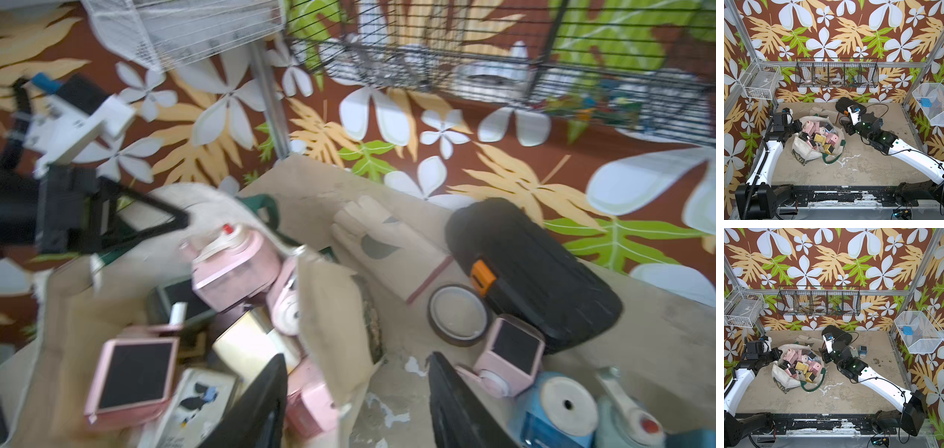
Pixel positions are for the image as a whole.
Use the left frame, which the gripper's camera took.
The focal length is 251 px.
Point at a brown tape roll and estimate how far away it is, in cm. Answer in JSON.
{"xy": [458, 313], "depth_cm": 40.7}
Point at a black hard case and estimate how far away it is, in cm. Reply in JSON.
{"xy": [535, 270], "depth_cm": 37.3}
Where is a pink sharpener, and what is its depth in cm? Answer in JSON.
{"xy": [507, 352], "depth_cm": 29.4}
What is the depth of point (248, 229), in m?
0.294
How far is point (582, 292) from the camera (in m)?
0.347
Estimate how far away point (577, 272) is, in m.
0.367
